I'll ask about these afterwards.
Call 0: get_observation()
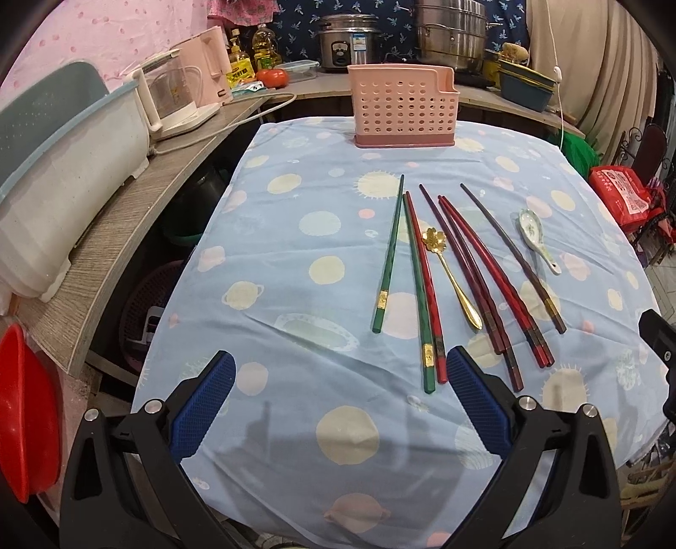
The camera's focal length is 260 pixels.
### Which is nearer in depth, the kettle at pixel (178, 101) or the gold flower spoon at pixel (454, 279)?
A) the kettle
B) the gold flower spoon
B)

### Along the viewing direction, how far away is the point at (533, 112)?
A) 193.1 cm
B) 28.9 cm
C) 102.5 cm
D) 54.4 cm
D)

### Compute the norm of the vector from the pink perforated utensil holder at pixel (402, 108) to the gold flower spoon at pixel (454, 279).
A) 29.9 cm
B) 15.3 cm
A)

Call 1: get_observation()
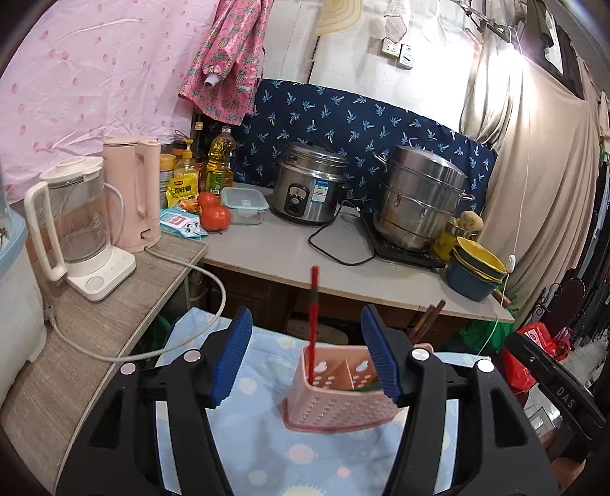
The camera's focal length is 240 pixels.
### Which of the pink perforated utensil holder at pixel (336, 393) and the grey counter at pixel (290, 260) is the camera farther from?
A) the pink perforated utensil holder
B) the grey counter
B)

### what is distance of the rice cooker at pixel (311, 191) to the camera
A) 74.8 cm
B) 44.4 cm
A)

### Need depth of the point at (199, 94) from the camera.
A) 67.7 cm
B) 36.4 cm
A)

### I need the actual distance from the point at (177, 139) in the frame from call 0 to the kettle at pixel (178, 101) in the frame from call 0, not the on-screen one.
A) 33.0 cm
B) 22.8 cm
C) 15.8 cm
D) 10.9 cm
D)

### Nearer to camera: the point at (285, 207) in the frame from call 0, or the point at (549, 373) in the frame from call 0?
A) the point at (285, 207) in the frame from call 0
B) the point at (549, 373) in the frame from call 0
B)

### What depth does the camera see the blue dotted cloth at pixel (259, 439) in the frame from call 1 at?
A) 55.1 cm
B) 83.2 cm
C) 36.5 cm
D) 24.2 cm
D)

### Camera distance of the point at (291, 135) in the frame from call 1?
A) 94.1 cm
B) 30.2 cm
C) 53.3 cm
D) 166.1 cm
A)

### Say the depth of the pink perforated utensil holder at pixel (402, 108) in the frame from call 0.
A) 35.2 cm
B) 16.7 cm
A)

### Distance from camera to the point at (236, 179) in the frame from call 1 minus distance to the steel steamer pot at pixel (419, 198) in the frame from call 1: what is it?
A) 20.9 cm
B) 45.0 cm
B)

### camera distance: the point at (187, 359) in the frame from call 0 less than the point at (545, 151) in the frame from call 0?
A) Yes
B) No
A)

